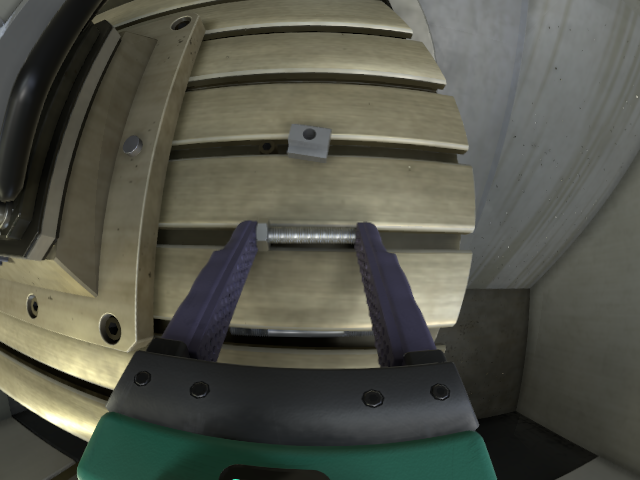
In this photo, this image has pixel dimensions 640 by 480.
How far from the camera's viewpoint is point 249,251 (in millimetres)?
145

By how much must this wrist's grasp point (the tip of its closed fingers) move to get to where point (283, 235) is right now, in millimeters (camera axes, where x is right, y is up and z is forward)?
(-13, -1, -6)

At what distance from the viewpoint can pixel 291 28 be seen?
212 mm

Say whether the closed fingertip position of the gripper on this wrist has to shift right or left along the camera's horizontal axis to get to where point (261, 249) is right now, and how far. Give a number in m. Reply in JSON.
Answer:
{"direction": "left", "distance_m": 0.026}

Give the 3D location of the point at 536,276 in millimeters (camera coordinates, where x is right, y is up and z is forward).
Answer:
(661, -111, 699)

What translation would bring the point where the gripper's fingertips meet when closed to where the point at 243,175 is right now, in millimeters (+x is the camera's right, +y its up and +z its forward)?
(-43, 39, 13)

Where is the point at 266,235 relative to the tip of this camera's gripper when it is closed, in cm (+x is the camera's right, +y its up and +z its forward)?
(-2.2, -0.1, -1.1)

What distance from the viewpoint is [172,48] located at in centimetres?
17.7

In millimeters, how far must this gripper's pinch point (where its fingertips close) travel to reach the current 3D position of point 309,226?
11

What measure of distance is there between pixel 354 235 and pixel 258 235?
2.15 inches

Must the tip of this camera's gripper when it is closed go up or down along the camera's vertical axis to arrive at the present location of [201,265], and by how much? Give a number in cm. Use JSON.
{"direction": "down", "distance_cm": 2.0}

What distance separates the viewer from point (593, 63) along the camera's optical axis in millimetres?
243

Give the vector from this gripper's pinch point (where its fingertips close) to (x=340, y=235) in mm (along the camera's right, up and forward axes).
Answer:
(19, -1, -4)

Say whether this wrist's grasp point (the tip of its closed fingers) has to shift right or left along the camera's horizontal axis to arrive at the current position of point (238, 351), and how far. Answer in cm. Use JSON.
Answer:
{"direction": "left", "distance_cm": 4.3}

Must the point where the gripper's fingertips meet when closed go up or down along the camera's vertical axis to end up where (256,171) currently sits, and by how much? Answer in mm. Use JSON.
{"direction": "up", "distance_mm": 42}

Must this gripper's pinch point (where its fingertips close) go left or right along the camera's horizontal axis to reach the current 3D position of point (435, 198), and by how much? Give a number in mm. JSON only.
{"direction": "right", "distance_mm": 85}

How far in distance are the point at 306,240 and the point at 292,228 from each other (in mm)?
11

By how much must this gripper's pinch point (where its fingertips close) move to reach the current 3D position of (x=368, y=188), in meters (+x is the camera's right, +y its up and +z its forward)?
(0.039, 0.030, 0.012)

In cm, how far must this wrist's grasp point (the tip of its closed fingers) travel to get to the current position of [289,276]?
2.8
